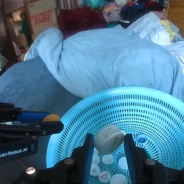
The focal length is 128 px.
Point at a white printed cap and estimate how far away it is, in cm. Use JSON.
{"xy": [109, 140], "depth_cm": 10.8}
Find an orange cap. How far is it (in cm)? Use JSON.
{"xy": [50, 118], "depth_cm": 18.4}
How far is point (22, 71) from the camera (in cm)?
93.3
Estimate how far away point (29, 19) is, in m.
1.26
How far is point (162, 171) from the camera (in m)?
0.06
